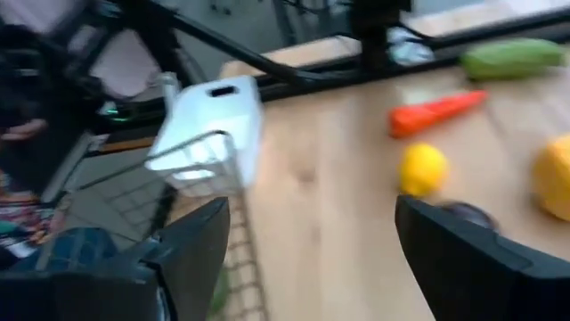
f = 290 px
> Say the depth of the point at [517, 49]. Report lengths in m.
Depth: 0.433 m.
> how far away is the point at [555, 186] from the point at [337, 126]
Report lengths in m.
Estimated: 0.279 m.
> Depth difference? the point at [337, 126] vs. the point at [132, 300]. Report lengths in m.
It's 0.428 m deeper.
